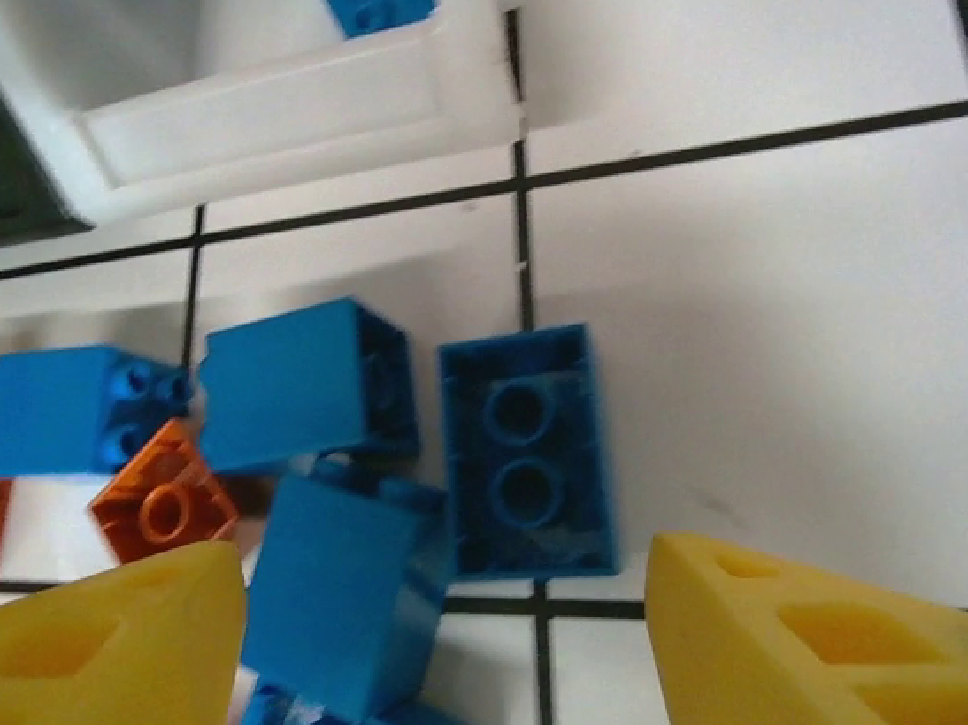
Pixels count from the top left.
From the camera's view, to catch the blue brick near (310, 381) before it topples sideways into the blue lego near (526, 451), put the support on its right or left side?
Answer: right
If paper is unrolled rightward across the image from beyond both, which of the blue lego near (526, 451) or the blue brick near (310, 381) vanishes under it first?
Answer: the blue brick
